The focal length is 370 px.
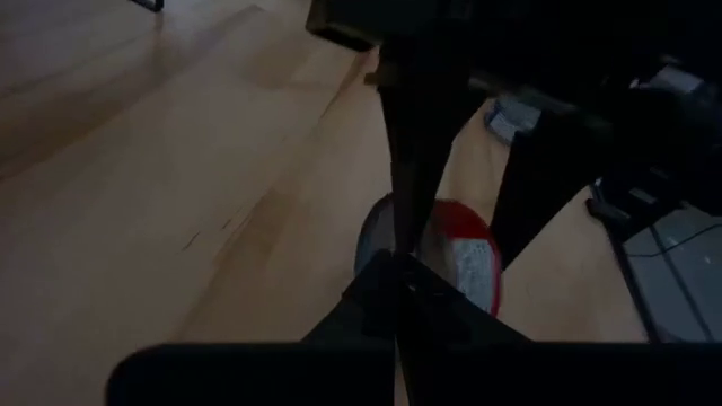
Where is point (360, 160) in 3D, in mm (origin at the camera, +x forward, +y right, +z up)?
(307, -3, 38)

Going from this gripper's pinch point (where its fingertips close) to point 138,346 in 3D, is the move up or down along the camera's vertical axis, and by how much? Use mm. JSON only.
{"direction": "down", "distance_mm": 42}

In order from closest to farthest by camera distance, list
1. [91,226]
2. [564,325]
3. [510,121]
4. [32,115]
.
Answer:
[91,226] → [32,115] → [564,325] → [510,121]

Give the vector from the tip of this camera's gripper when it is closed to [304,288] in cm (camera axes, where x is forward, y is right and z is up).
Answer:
(9.9, -4.4, -2.8)

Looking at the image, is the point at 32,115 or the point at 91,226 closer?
the point at 91,226

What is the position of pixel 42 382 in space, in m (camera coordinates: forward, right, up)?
(0.137, -0.122, -0.067)

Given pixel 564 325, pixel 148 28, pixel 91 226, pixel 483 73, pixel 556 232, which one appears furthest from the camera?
pixel 556 232

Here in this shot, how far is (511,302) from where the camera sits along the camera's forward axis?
0.268m

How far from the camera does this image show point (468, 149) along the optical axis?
0.399 meters

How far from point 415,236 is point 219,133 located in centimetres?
17.6

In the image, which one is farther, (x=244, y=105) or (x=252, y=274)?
(x=244, y=105)

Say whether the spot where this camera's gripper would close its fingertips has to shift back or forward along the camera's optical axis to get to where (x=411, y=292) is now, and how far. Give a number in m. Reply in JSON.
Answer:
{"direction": "back", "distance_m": 0.031}

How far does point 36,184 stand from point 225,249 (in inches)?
3.88

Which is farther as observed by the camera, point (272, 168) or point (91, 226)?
point (272, 168)

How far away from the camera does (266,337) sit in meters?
0.182

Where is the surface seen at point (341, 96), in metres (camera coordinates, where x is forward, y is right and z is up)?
(0.362, -0.022, 0.109)

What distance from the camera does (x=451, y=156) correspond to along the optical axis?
0.376 meters

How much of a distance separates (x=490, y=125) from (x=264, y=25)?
0.287m

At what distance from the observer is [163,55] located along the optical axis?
29.3cm

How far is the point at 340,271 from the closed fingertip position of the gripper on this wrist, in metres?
0.121

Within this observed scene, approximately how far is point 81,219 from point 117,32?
7.47 inches

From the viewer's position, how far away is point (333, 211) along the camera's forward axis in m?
0.256

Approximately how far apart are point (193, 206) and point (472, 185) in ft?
0.814

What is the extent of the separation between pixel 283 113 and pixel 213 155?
0.268ft

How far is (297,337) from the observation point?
18.8cm

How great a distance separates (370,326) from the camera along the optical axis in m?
0.063

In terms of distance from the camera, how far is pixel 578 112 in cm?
15.3
